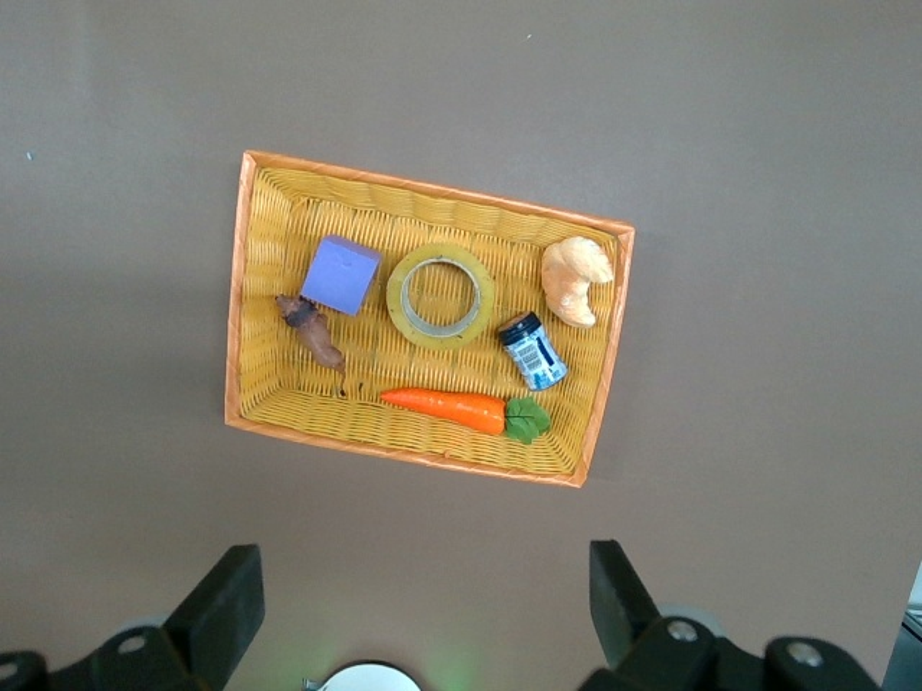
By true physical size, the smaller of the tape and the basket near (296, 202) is the tape.
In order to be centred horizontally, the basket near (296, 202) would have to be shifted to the right.
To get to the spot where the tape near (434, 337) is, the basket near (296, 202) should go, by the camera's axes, 149 mm right, 146 mm down and 9 mm back.
